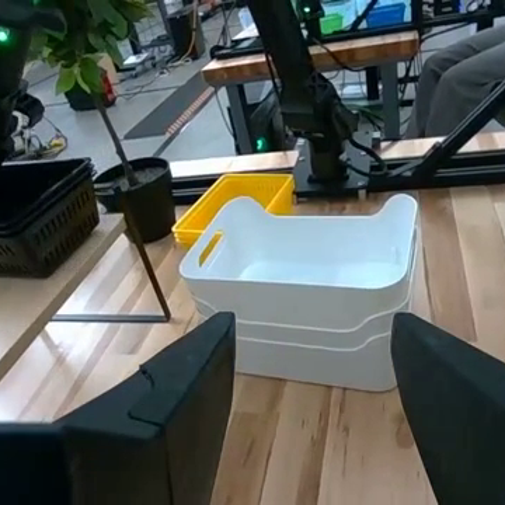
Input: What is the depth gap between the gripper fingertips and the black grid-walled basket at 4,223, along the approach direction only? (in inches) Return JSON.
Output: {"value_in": 9}
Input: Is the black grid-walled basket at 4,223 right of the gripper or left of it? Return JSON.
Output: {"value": "left"}
